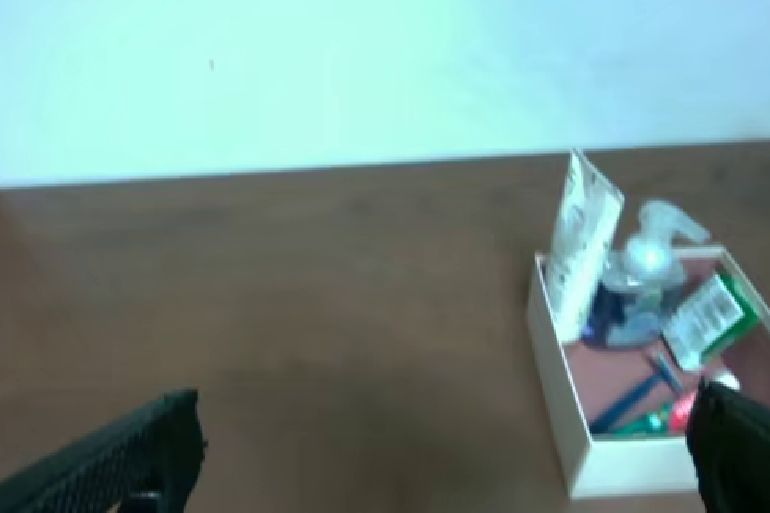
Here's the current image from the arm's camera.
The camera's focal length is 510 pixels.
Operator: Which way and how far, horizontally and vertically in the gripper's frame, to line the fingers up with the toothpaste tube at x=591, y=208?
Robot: right: 0.122 m / down: 0.088 m
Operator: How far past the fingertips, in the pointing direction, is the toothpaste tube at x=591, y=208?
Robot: 0.297 m
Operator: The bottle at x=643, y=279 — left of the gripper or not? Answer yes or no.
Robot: no
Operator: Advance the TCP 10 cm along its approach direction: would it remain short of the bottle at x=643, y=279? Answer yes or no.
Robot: yes
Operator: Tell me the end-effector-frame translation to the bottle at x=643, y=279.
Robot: right: 0.183 m / down: 0.163 m / forward: 0.313 m
